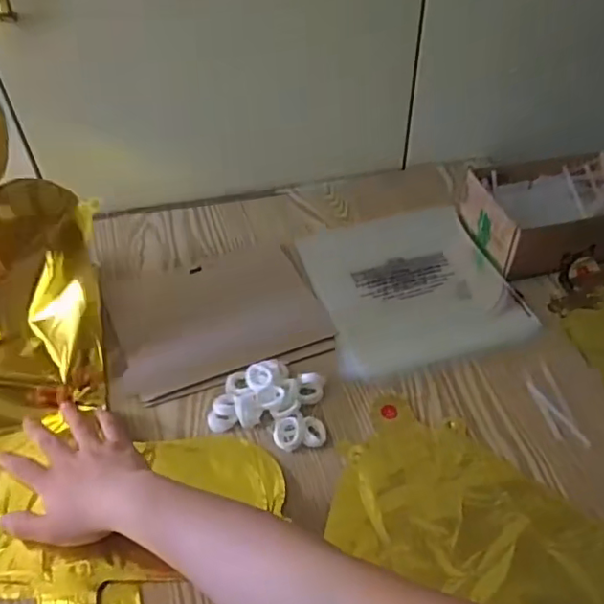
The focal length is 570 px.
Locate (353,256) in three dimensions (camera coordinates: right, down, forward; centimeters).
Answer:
(6.2, -5.1, 68.3)

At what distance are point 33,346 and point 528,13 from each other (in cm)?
104.9

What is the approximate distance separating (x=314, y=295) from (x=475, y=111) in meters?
0.766

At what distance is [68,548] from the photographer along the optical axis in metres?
0.422

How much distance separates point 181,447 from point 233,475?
0.193 ft

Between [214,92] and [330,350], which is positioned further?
[214,92]

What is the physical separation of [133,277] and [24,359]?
189mm

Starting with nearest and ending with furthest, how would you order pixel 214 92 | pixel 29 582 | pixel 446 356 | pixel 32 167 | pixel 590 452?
pixel 29 582 < pixel 590 452 < pixel 446 356 < pixel 32 167 < pixel 214 92

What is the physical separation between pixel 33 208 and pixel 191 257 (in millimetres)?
206

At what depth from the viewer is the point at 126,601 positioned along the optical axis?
40.0 centimetres

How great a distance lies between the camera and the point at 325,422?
514mm

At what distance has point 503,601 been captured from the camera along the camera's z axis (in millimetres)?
398

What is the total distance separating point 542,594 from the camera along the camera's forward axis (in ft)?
1.320

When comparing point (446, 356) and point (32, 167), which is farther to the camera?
point (32, 167)

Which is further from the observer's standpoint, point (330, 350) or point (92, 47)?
point (92, 47)

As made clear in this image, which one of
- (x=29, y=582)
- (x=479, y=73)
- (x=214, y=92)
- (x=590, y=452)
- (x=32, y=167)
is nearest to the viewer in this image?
(x=29, y=582)

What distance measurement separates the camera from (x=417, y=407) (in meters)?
0.526

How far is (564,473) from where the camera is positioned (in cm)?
47.0

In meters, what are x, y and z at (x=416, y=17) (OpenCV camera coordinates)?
(0.136, -0.327, 0.706)

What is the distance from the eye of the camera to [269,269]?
2.232 feet

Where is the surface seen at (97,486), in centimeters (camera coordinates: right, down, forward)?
(-15.3, 14.0, 42.4)

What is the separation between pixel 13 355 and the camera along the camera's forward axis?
521 mm

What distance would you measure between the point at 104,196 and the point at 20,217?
0.229m
